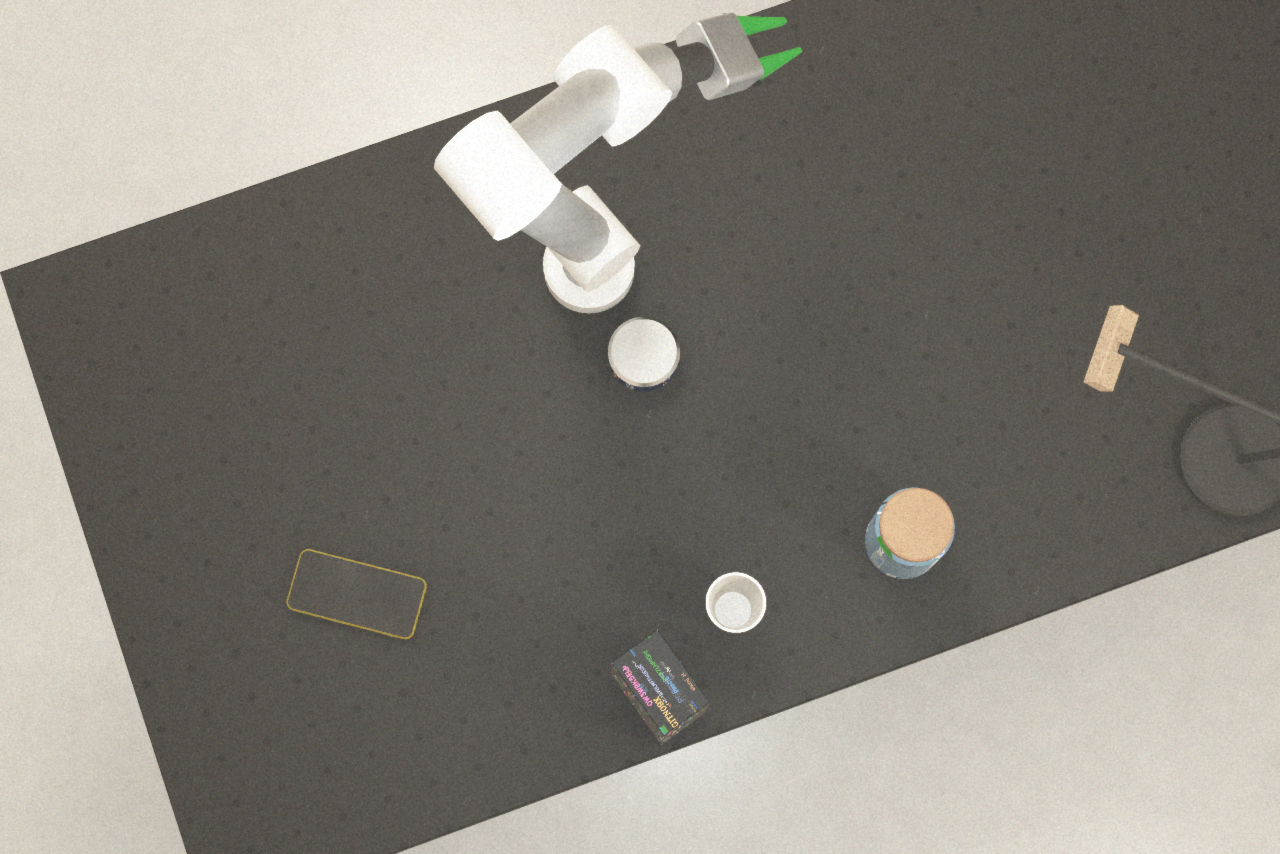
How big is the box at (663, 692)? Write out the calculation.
True span: about 10.4 cm
Edge pixels: (631, 648), (687, 725)
Span in the image = sqrt((687 - 631)^2 + (725 - 648)^2) = 95 px
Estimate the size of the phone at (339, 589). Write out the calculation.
True span: about 15.3 cm
Edge pixels: (293, 577), (420, 610)
Span in the image = sqrt((420 - 293)^2 + (610 - 577)^2) = 131 px
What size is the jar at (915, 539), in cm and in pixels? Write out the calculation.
True span: about 8.6 cm
Edge pixels: (881, 505), (937, 560)
Span in the image = sqrt((937 - 881)^2 + (560 - 505)^2) = 78 px
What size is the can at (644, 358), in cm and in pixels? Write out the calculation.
True span: about 8.8 cm
Edge pixels: (644, 317), (644, 391)
Span in the image = 391 - 317 = 74 px
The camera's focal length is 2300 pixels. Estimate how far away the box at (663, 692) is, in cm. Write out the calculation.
Distance = focal length * true span / span in the image = 2300 * 10.4 / 95 = 251.8 cm
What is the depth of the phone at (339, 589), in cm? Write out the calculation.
Distance = focal length * true span / span in the image = 2300 * 15.3 / 131 = 268.6 cm
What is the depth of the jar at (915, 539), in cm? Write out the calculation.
Distance = focal length * true span / span in the image = 2300 * 8.6 / 78 = 253.6 cm
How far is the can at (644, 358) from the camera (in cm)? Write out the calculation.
Distance = focal length * true span / span in the image = 2300 * 8.8 / 74 = 273.5 cm
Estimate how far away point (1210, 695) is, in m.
3.452
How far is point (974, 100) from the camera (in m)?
2.809
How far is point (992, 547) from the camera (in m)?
2.703
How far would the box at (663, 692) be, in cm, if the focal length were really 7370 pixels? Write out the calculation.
Distance = focal length * true span / span in the image = 7370 * 10.4 / 95 = 806.8 cm
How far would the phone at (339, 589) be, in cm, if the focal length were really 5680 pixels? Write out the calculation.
Distance = focal length * true span / span in the image = 5680 * 15.3 / 131 = 663.4 cm
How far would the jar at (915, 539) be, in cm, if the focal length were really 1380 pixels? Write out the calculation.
Distance = focal length * true span / span in the image = 1380 * 8.6 / 78 = 152.2 cm
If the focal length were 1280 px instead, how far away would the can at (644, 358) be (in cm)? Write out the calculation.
Distance = focal length * true span / span in the image = 1280 * 8.8 / 74 = 152.2 cm
